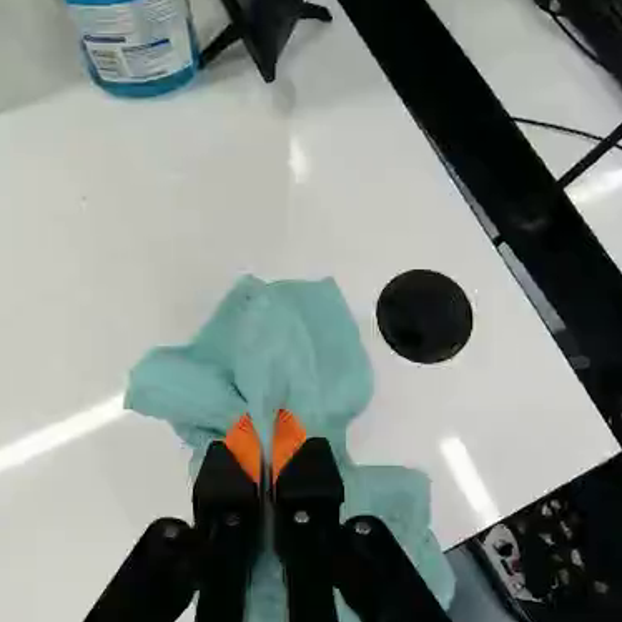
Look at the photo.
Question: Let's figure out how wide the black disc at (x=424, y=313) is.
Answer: 3.5 inches

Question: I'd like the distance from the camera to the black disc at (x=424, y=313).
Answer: 14.5 inches

